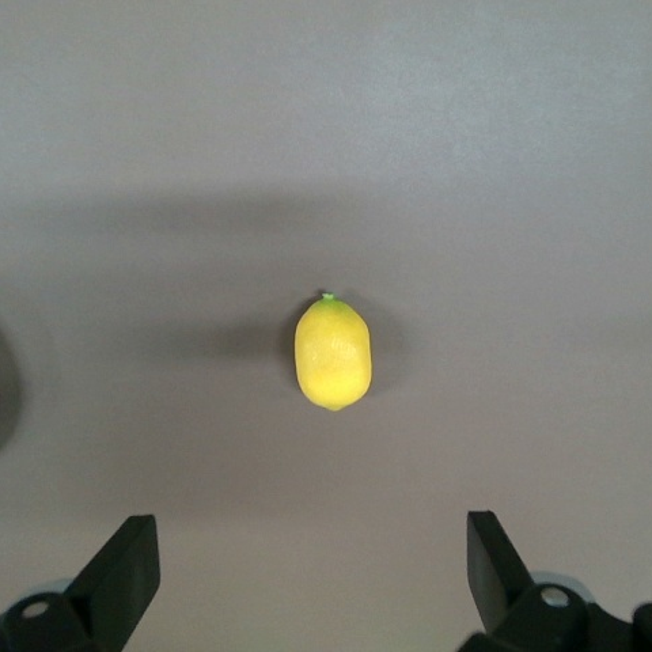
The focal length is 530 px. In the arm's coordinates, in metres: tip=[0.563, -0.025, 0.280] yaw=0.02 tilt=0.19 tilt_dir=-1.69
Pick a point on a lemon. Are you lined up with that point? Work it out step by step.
Lemon: pixel (332, 338)
Spot straight below the gripper: (338, 308)
Gap right in the picture ≈ -0.004 m
Gap up in the picture ≈ -0.017 m
Picture right, in the arm's axes = (cos(yaw), sin(yaw)) = (cos(0.02), sin(0.02)) = (1.000, 0.020)
Picture up, in the arm's axes = (-sin(yaw), cos(yaw)) = (-0.020, 1.000)
Move = gap right * picture right + gap up * picture up = -0.004 * (1.000, 0.020) + (-0.017) * (-0.020, 1.000) = (-0.004, -0.017) m
Target = tip + move = (0.563, -0.025) + (-0.004, -0.017) = (0.559, -0.042) m
Distance to move = sqrt((-0.004)^2 + (-0.017)^2) = 0.017 m
Lined up (within 0.02 m)? 0.017 < 0.02, so yes
